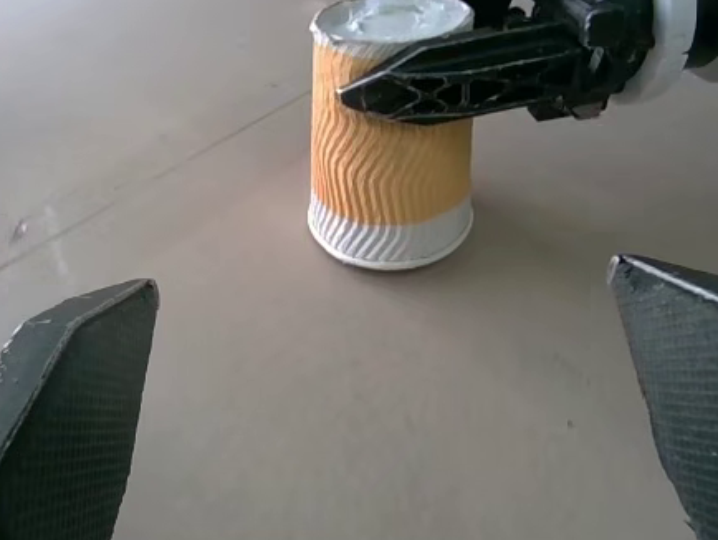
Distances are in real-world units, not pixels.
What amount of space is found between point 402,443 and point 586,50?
5.36 inches

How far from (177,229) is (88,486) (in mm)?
209

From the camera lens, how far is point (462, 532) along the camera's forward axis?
0.608 ft

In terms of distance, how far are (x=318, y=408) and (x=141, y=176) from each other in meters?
0.150

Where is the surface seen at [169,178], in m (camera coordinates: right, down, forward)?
(-0.087, -0.042, 0.298)

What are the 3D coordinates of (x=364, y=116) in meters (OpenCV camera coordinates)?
(0.002, -0.053, 0.228)

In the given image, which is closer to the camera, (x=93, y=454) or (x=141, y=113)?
(x=93, y=454)

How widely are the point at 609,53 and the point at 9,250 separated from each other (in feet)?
0.772

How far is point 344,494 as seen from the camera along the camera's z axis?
0.630 feet

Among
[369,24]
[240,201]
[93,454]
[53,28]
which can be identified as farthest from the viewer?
[53,28]

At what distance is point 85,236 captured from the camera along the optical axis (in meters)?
0.266

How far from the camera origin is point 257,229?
0.899 ft

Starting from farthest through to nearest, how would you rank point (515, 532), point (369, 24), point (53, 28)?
point (53, 28) → point (369, 24) → point (515, 532)

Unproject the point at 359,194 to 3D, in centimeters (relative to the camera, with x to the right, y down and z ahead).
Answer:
(0.0, -2.9, 24.8)

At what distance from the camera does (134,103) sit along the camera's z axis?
34.4 centimetres

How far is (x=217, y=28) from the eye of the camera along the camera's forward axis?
41.2cm

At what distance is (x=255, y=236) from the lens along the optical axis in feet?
0.888

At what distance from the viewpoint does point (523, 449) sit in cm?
20.6

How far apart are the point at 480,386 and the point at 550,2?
0.129m

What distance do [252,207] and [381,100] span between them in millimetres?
90

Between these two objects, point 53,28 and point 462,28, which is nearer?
point 462,28

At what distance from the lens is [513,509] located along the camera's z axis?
0.191 meters
